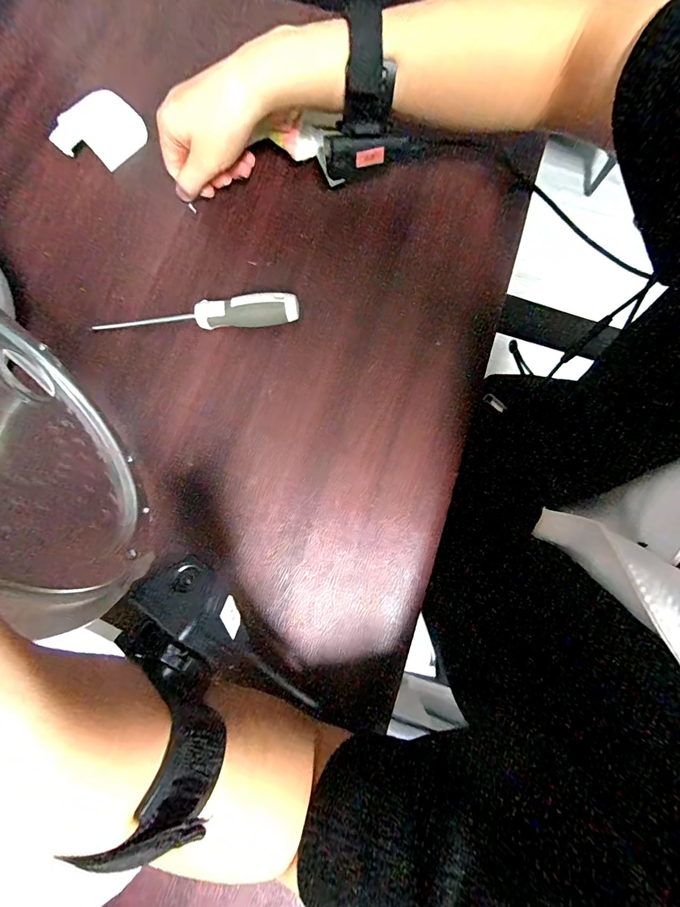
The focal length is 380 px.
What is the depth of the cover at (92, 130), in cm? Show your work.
Opposite edges: (64, 155), (121, 98)
Physical size: about 8.0 cm
Size in the image = sqrt((121 - 64)^2 + (155 - 98)^2) = 81 px
Distance = focal length * physical size / size in the image = 380 * 8.0 / 81 = 37.5 cm
